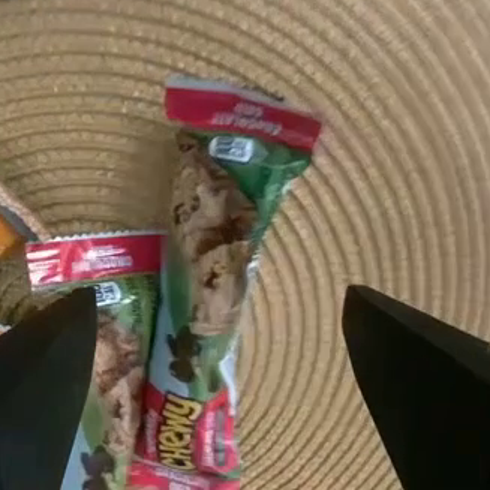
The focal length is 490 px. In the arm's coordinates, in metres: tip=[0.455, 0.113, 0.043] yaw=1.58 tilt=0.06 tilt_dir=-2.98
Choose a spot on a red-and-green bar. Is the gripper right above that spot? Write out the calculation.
Red-and-green bar: at (216, 236)
Where the gripper would land: (214, 260)
Gap right in the image: about 0.000 m
Gap up in the image: about 0.006 m
Image right, in the arm's axes = (cos(yaw), sin(yaw)) = (cos(1.58), sin(1.58)) = (-0.009, 1.000)
Image up, in the arm's axes = (-sin(yaw), cos(yaw)) = (-1.000, -0.009)
Move = gap right * image right + gap up * image up = 0.000 * (-0.009, 1.000) + 0.006 * (-1.000, -0.009) = (-0.006, 0.000) m
Target = tip + move = (0.455, 0.113) + (-0.006, 0.000) = (0.449, 0.113) m
Length of the move = sqrt((-0.006)^2 + 0.000^2) = 0.006 m
Lined up (within 0.02 m)? 0.006 < 0.02, so yes
